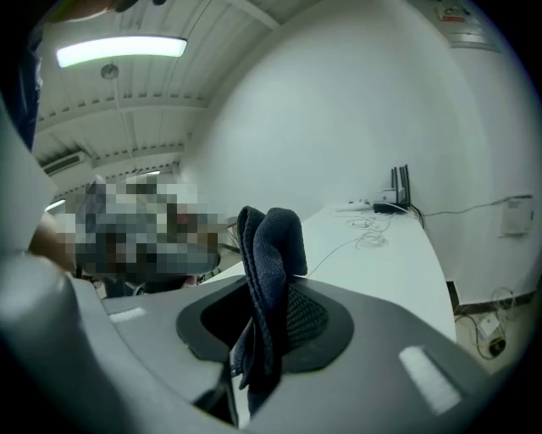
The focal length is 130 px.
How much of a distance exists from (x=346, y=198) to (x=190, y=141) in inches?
130.94

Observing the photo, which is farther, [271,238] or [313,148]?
[313,148]

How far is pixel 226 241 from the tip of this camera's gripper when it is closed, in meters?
2.56

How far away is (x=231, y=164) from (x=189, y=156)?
1.87 m

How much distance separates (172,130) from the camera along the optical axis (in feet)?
7.13

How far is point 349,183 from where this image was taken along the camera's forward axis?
33.69 inches

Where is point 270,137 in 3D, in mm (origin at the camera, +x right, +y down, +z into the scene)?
(8, -754, 1180)

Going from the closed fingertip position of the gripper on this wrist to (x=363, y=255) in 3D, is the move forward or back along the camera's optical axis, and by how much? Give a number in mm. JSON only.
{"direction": "forward", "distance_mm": 216}

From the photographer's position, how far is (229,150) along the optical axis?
164.2cm

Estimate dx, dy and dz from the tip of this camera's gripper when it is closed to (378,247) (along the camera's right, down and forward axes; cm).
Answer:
(34.9, 5.8, 21.9)

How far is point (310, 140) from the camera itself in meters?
0.95

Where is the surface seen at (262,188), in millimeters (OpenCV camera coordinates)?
(-78, -276, 1448)

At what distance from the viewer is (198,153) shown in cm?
231.2

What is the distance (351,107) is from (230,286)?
1137mm

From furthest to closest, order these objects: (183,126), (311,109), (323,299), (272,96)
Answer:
1. (183,126)
2. (272,96)
3. (311,109)
4. (323,299)

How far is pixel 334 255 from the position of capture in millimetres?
373

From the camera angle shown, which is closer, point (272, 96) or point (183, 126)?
point (272, 96)

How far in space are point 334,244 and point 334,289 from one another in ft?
1.38

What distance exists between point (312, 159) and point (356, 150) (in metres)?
0.35

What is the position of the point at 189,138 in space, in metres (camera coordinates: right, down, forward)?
(-1.903, -1.752, 2.486)

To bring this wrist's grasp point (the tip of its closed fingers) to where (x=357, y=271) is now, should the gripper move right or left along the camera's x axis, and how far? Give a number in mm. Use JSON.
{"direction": "right", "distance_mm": 232}

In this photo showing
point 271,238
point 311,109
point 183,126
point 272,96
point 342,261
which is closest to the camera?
point 271,238

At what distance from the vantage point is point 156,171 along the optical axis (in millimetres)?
3239

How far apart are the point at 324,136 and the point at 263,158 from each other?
67.0cm

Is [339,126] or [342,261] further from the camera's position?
[339,126]

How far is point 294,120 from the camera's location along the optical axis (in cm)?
96.9

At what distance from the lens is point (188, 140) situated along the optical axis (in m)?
2.54
